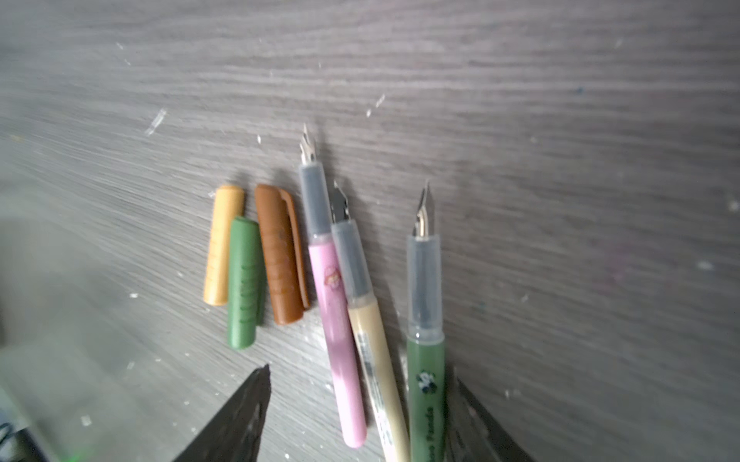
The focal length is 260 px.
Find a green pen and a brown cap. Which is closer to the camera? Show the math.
Green pen: pixel (428, 417), depth ≈ 8.7 cm
Brown cap: pixel (276, 209), depth ≈ 11.2 cm
Depths: 8.7 < 11.2
Closer to the camera: green pen
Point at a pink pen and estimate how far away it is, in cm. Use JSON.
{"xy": [322, 251], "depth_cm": 10.4}
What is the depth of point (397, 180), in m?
0.096
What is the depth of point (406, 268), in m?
0.098
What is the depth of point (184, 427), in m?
0.175
